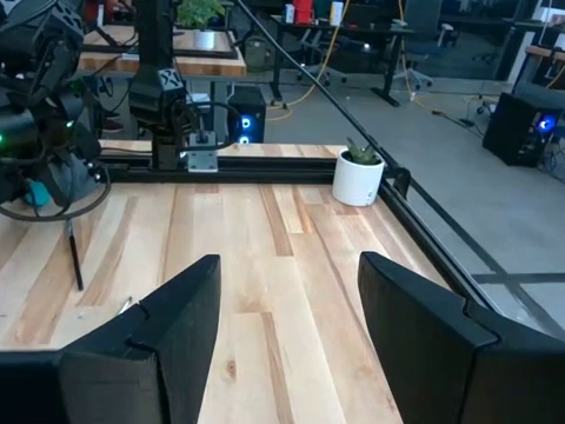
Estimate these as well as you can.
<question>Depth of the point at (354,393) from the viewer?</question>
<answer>13.6 inches</answer>
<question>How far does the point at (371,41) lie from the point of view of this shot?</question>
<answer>177.8 inches</answer>
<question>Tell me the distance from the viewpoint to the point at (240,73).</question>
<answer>61.0 inches</answer>
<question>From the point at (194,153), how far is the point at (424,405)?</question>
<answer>25.5 inches</answer>
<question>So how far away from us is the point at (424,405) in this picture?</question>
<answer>3.0 inches</answer>
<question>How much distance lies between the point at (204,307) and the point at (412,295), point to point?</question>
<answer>1.8 inches</answer>
